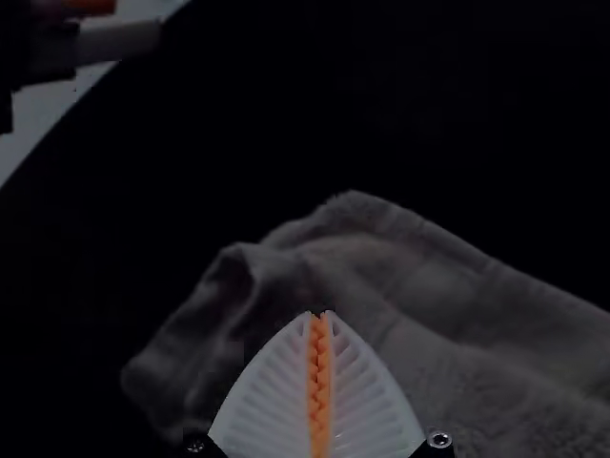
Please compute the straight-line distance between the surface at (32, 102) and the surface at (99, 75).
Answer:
Roughly 8.2 cm.
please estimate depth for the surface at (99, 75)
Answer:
Roughly 44.8 cm.
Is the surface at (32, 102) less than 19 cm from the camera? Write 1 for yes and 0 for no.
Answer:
0
